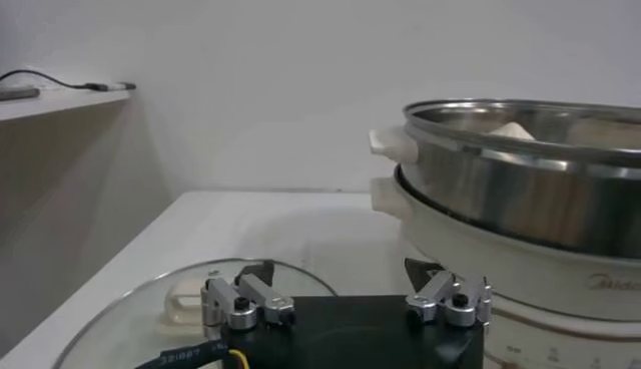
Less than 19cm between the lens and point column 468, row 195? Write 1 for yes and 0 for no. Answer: 0
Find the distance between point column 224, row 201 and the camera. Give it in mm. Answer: Estimated at 662mm.
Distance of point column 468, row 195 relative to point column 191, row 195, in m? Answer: approx 0.580m
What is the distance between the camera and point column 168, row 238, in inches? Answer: Roughly 20.7in from the viewpoint.
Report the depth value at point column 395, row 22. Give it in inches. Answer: Depth: 23.1in.
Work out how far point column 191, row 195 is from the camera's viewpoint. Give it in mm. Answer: I'd say 688mm.
